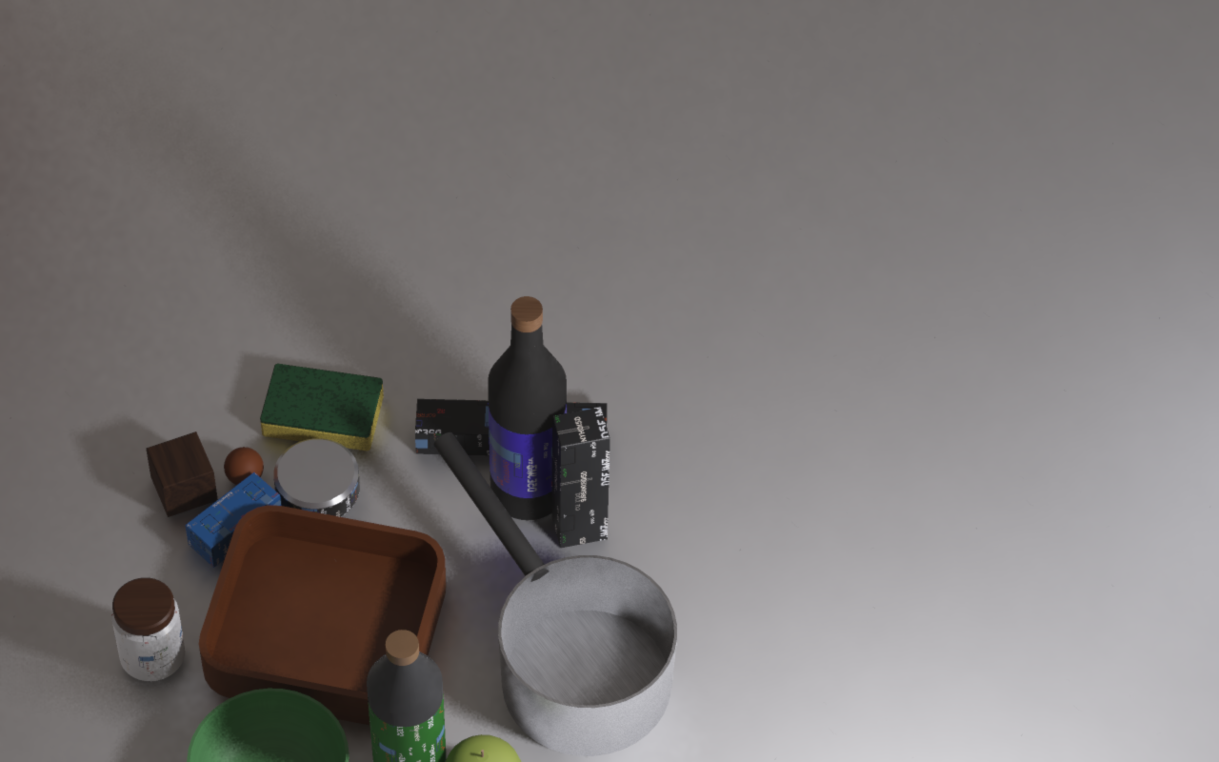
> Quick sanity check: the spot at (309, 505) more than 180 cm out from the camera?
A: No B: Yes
B
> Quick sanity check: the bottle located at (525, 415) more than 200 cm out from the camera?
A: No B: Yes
B
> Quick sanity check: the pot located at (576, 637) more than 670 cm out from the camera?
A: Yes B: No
B
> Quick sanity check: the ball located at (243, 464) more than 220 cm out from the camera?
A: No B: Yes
B
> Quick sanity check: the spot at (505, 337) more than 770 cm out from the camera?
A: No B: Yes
A
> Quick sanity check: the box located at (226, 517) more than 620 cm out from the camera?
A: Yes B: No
B
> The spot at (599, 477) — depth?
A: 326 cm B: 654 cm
A
